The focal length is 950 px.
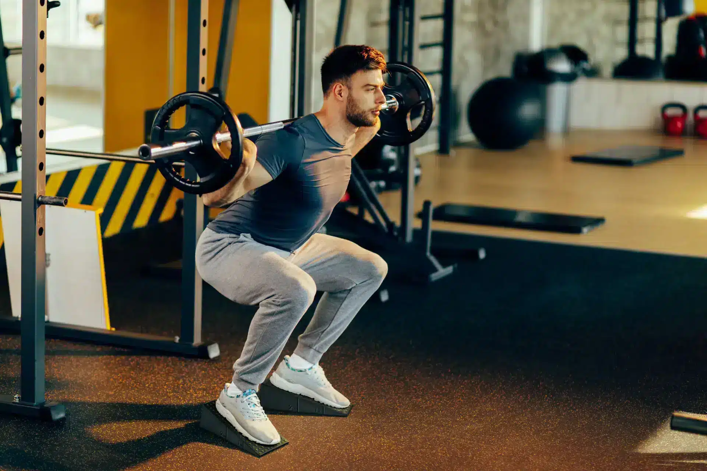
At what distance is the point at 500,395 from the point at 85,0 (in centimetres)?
372

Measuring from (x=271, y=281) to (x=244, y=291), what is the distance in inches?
3.7

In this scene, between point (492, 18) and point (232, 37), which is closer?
point (232, 37)

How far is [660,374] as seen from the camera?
10.3 feet

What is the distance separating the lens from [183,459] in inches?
93.4

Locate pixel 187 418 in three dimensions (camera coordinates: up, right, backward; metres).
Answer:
(-0.51, -0.46, -2.63)

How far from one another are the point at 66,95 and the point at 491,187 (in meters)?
2.93

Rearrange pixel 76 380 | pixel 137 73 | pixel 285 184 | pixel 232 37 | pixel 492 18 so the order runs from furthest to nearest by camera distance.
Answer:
pixel 492 18, pixel 137 73, pixel 232 37, pixel 76 380, pixel 285 184

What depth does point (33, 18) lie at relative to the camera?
95.3 inches

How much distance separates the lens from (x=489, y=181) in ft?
22.9

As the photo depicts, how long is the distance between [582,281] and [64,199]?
8.52 feet

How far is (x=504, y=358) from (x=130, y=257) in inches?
81.3

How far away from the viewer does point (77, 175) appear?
15.3 feet

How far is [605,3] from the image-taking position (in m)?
11.6

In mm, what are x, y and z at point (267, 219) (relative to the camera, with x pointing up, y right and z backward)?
(41, -226, -2486)

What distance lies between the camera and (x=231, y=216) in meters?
2.51

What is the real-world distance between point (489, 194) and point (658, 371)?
336 centimetres

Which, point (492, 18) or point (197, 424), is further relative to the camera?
point (492, 18)

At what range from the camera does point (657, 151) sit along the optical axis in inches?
331

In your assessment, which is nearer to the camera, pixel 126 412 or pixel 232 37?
pixel 126 412

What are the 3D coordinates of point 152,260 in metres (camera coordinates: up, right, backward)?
(-0.12, -0.95, -4.50)

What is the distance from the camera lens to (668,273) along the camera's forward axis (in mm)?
4480

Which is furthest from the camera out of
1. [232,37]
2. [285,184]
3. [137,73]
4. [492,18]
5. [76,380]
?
[492,18]
